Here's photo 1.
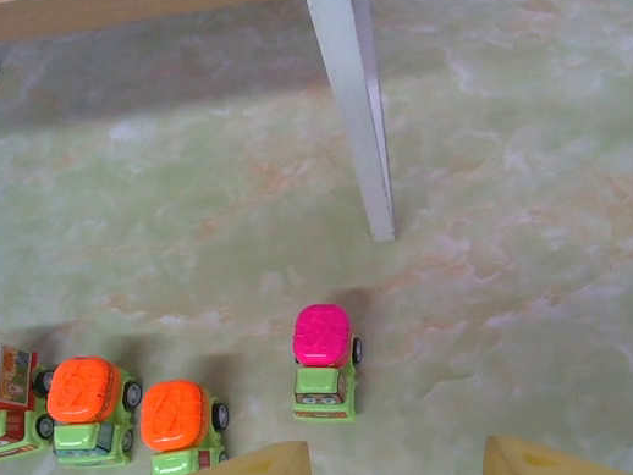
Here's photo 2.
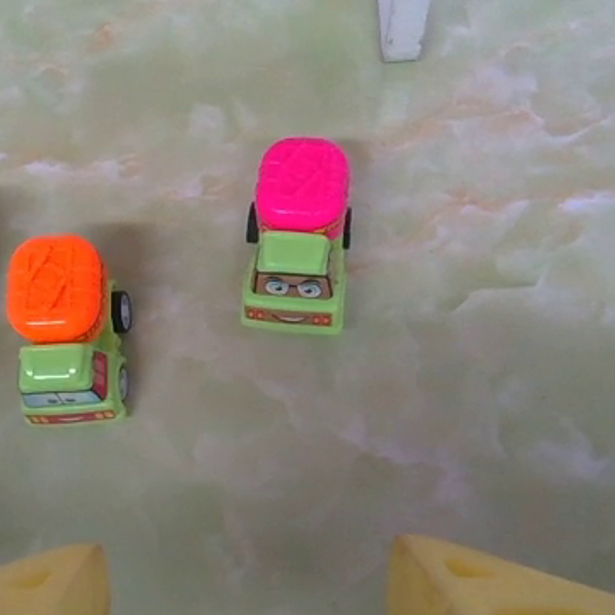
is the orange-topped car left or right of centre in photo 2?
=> Left
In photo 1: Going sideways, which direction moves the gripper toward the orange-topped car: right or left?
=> Left
